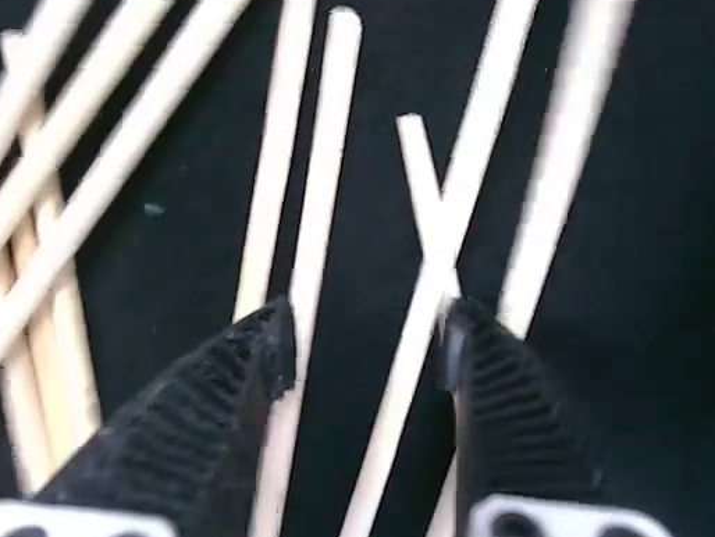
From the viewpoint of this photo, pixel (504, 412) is 10.2 cm away.
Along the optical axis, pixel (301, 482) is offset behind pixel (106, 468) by 6.1 cm.
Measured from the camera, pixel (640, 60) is 12.5 cm away.
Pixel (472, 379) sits 11.0 cm from the camera.
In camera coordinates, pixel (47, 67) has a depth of 12.7 cm.
